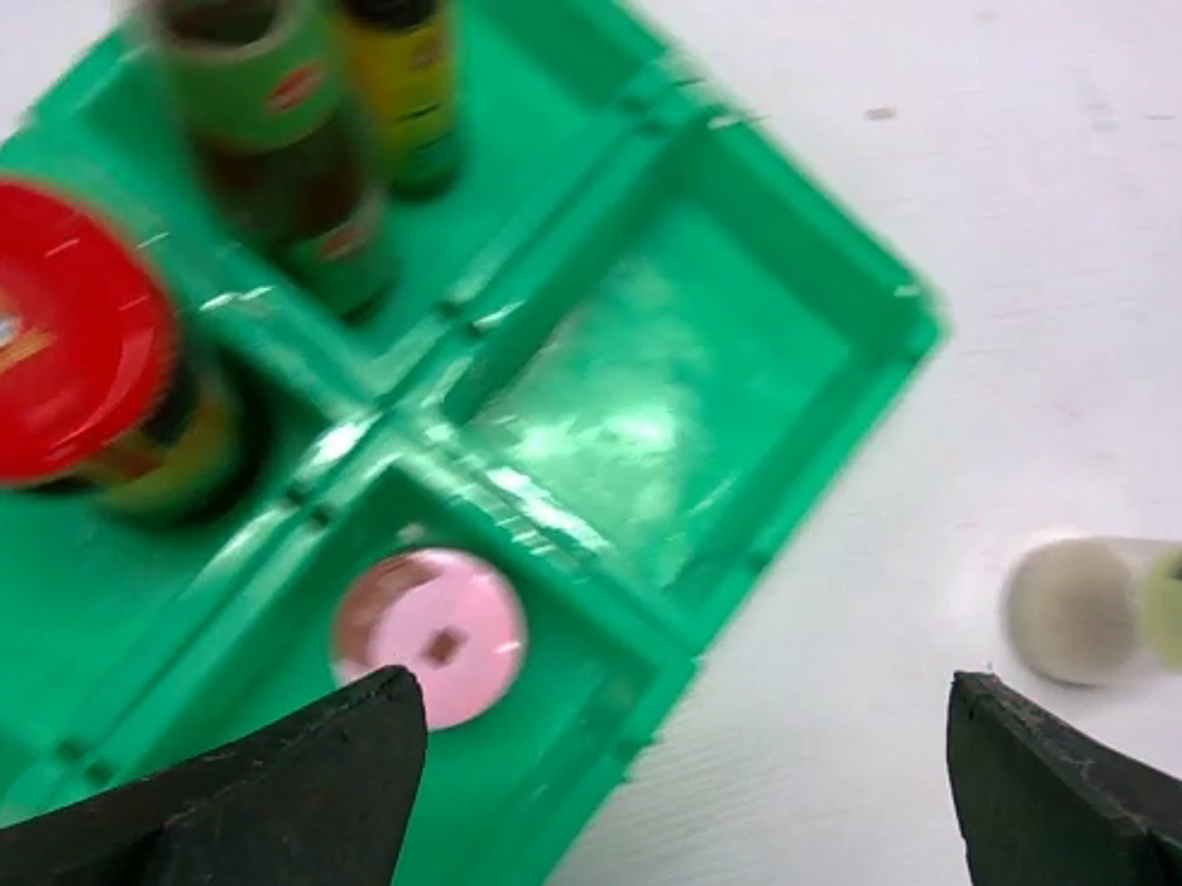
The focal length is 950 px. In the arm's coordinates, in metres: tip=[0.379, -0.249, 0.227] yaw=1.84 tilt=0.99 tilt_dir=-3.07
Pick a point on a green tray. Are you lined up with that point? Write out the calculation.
Green tray: pixel (640, 337)
Where the gripper would land, going straight down: (539, 672)
Gap right in the picture ≈ 0.036 m
Gap up in the picture ≈ 0.131 m
Picture right, in the arm's axes = (cos(yaw), sin(yaw)) = (cos(1.84), sin(1.84)) = (-0.266, 0.964)
Picture up, in the arm's axes = (-sin(yaw), cos(yaw)) = (-0.964, -0.266)
Move = gap right × picture right + gap up × picture up = 0.036 × (-0.266, 0.964) + 0.131 × (-0.964, -0.266) = (-0.136, 0.000) m
Goal = tip + move = (0.379, -0.249) + (-0.136, 0.000) = (0.243, -0.249) m
Length of the move = √((-0.136)² + 0.000²) = 0.136 m
Lined up (within 0.02 m)? 0.136 ≥ 0.02, so no
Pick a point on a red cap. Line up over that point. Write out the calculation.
Red cap: pixel (68, 318)
Where the gripper would land, going straight down: (539, 672)
Gap right in the picture ≈ -0.115 m
Gap up in the picture ≈ 0.076 m
Picture right, in the arm's axes = (cos(yaw), sin(yaw)) = (cos(1.84), sin(1.84)) = (-0.266, 0.964)
Picture up, in the arm's axes = (-sin(yaw), cos(yaw)) = (-0.964, -0.266)
Move = gap right × picture right + gap up × picture up = -0.115 × (-0.266, 0.964) + 0.076 × (-0.964, -0.266) = (-0.043, -0.131) m
Goal = tip + move = (0.379, -0.249) + (-0.043, -0.131) = (0.336, -0.380) m
Length of the move = √((-0.043)² + (-0.131)²) = 0.138 m
Lined up already (within 0.02 m)? 0.138 ≥ 0.02, so no
